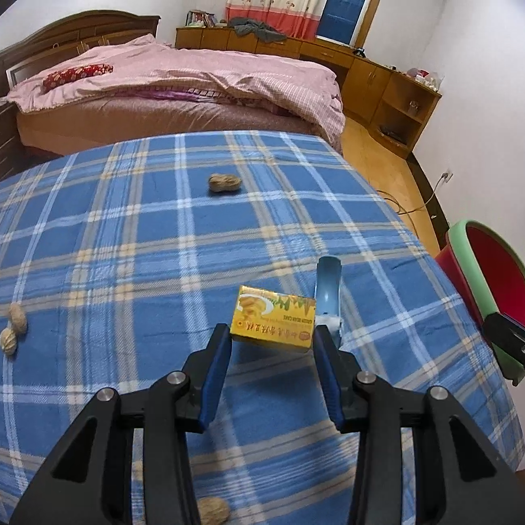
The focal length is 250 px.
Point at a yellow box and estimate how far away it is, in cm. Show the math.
Location: (267, 318)
Edge pixels: (234, 312), (313, 327)
Apparent size = √((313 - 234)² + (327 - 312)²) = 80 px
Real size ≈ 4.0 cm
Distance from the camera = focal length × real size / apparent size = 250 × 4.0 / 80 = 12.5 cm
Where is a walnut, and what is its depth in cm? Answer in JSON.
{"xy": [218, 183], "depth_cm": 21.4}
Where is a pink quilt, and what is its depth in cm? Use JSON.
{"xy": [305, 88], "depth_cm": 64.0}
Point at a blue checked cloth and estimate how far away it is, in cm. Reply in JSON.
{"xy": [117, 252], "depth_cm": 16.0}
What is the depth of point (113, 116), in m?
0.668
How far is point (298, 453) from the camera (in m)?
0.108
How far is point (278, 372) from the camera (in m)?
0.136
